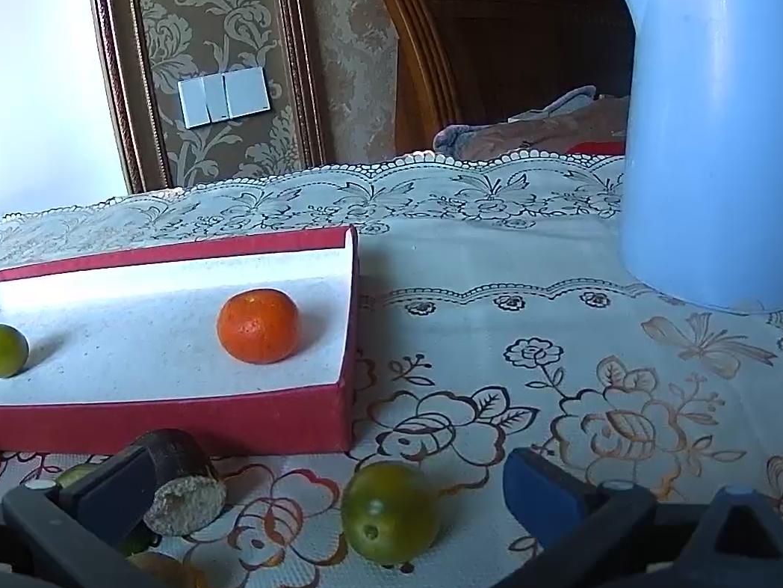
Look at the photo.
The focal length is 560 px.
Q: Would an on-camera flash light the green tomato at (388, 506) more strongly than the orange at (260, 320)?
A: yes
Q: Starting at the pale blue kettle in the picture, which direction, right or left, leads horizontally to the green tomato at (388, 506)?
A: left
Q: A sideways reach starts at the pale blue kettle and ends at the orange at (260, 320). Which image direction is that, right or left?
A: left
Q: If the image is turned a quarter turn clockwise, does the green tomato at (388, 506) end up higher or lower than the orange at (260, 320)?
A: lower
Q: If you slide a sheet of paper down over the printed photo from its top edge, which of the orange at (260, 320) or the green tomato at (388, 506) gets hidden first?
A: the orange
